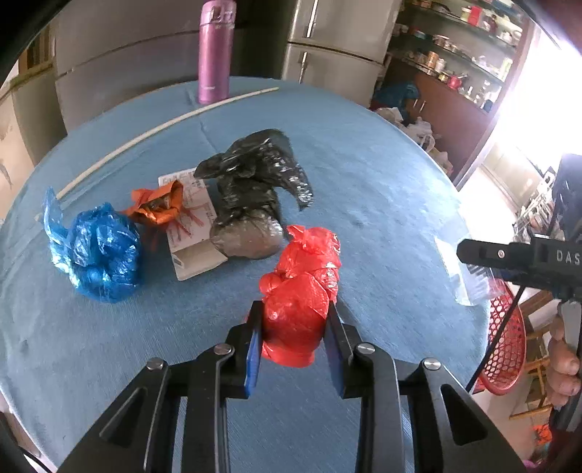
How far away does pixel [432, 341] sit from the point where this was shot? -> Approx. 6.5 inches
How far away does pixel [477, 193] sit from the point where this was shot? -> Approx. 48.2 inches
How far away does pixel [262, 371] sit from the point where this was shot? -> Approx. 5.3 inches
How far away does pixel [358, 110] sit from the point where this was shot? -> Approx. 18.0 inches
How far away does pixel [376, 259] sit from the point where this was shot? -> Approx. 8.1 inches
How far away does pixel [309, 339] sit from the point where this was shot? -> Approx. 4.0 inches
